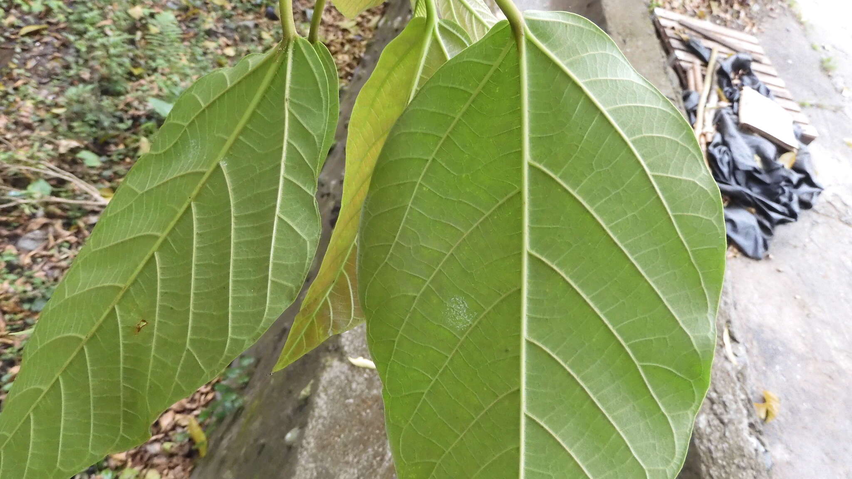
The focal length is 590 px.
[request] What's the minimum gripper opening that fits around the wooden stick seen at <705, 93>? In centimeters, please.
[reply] It's about 3.5 centimeters across.
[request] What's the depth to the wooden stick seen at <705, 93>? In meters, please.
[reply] It's about 2.619 meters away.
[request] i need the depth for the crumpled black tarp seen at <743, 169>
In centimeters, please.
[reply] 239.6 centimeters.
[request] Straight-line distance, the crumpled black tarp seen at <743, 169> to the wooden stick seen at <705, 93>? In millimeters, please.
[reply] Roughly 431 millimeters in a straight line.
